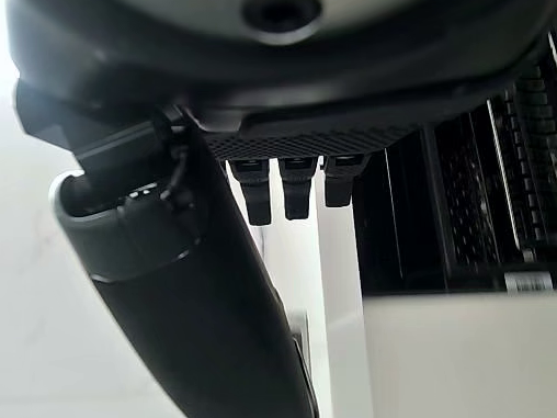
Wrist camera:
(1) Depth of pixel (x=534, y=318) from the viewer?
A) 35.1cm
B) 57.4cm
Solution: A
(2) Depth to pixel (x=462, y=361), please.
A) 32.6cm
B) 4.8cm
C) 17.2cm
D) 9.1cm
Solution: A
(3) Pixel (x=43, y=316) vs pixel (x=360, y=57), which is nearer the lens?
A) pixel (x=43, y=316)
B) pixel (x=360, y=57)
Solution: B
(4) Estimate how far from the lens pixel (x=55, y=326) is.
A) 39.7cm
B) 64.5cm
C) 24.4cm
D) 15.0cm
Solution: B
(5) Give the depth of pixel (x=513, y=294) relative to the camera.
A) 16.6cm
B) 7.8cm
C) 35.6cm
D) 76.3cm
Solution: C
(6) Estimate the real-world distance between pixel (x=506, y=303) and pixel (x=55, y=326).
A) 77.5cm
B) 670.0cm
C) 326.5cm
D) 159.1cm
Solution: A
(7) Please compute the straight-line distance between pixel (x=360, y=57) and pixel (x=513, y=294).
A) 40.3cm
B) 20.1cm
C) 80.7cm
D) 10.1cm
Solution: A
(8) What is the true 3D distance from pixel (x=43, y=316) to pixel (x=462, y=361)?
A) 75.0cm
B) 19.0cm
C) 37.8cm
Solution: A
